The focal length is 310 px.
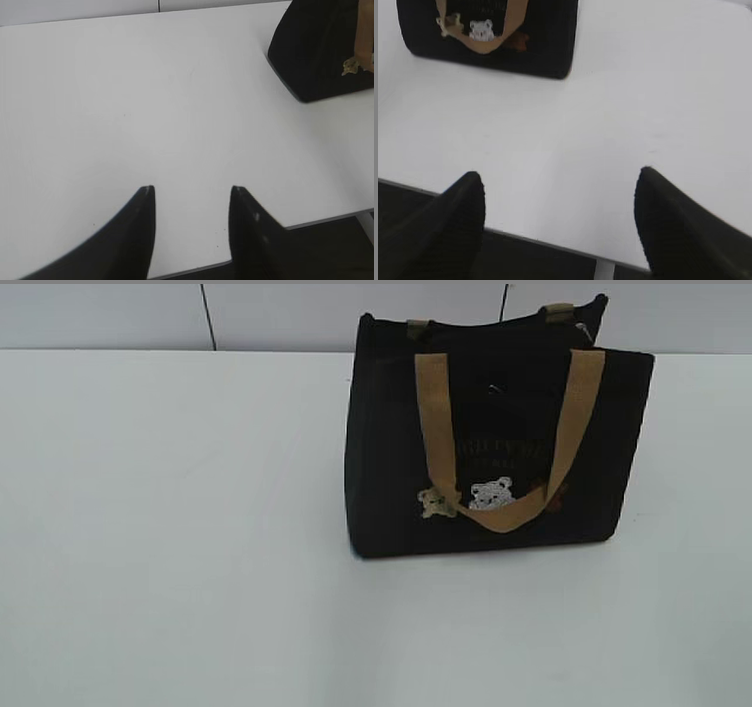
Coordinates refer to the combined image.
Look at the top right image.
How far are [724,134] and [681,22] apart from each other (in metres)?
0.24

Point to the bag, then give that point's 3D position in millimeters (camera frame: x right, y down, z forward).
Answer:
[545, 27], at (-26, -143, 390)

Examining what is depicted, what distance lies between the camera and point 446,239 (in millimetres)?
85

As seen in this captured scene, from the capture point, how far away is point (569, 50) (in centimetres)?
43.0

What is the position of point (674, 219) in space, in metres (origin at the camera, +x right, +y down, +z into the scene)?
(0.031, 0.022, 0.088)

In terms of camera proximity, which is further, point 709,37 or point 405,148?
point 709,37

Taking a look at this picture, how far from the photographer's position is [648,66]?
49.2 cm

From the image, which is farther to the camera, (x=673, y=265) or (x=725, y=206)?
(x=725, y=206)

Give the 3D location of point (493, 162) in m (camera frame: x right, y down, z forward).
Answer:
(-0.089, 0.028, 0.388)

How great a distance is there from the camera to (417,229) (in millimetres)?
79

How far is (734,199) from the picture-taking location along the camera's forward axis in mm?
384

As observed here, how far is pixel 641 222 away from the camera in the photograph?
115 millimetres

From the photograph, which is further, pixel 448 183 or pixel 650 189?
pixel 448 183

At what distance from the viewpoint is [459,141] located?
400 millimetres

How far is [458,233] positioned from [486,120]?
33.9 centimetres

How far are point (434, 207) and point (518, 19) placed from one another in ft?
1.12

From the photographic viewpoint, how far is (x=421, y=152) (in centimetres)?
38.9

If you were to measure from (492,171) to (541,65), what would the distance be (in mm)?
167
